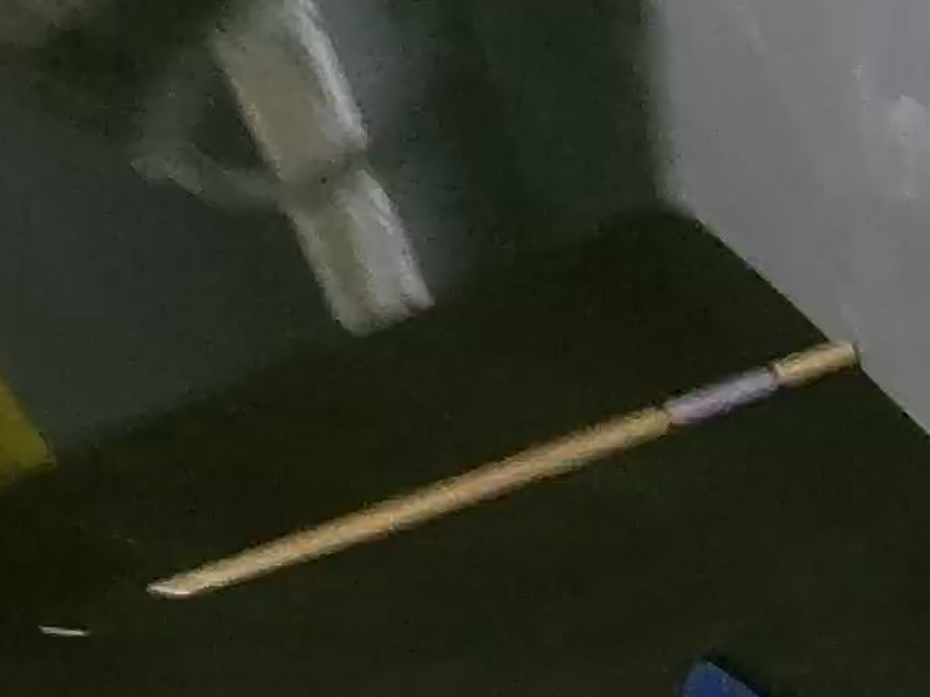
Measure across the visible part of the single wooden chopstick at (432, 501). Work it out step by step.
True span ≈ 24.7 cm
Edges: (165, 598), (856, 349)
Span in the image = √((856 − 165)² + (598 − 349)²) = 734 px
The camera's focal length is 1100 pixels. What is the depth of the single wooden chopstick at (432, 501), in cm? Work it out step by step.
Distance = focal length × true span / span in the image = 1100 × 24.7 / 734 = 37.0 cm
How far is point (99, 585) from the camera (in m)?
0.386
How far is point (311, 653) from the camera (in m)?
0.326
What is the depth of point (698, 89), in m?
0.372
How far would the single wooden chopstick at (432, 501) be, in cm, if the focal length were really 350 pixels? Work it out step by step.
Distance = focal length × true span / span in the image = 350 × 24.7 / 734 = 11.8 cm
